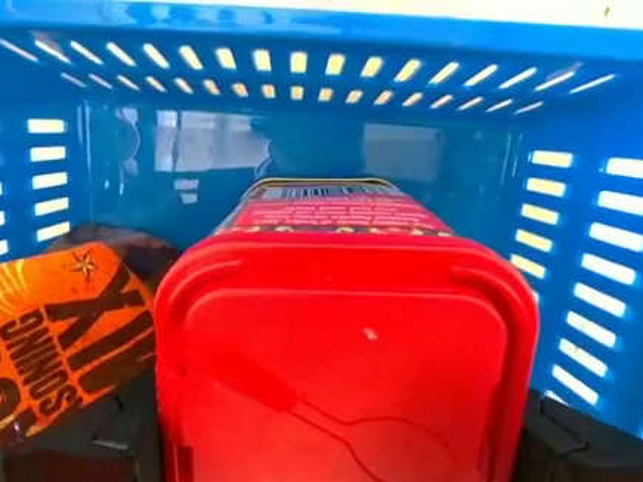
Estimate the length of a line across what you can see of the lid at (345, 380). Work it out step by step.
True size ~ 4.6 cm
Endpoints: (160, 374), (525, 387)
Size in pixels = sqrt((525 - 160)**2 + (387 - 374)**2) = 365 px
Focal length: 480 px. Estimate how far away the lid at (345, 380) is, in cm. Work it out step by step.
Distance = focal length * true size / size in pixels = 480 * 4.6 / 365 = 6.0 cm
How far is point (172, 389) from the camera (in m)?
0.063
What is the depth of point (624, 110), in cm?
9.5
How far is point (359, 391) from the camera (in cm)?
6.1
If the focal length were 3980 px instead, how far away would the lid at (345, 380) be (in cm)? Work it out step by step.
Distance = focal length * true size / size in pixels = 3980 * 4.6 / 365 = 50.2 cm
